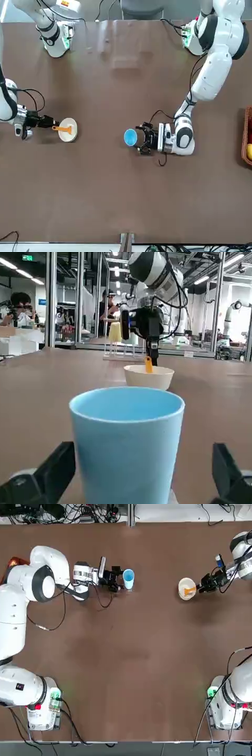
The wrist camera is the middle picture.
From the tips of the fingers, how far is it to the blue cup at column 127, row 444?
3.3 cm.
